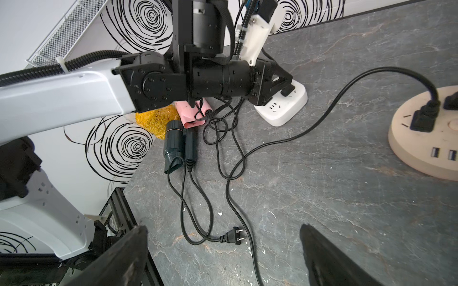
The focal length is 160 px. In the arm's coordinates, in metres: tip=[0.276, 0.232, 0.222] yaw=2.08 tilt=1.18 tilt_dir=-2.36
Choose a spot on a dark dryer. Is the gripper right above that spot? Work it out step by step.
Dark dryer: pixel (176, 146)
Going straight down, the gripper lands at: (301, 255)
Offset right in the image ≈ -0.276 m
Offset up in the image ≈ 0.255 m
Image right, in the arm's axes = (cos(yaw), sin(yaw)) = (cos(2.08), sin(2.08)) = (-0.487, 0.873)
Image up, in the arm's axes = (-sin(yaw), cos(yaw)) = (-0.873, -0.487)
Move = offset right × image right + offset up × image up = -0.276 × (-0.487, 0.873) + 0.255 × (-0.873, -0.487) = (-0.088, -0.365) m
Target = tip + move = (0.276, 0.232) + (-0.088, -0.365) = (0.188, -0.133) m
Distance to move = √((-0.088)² + (-0.365)²) = 0.375 m
Lined up (within 0.02 m)? 0.375 ≥ 0.02, so no
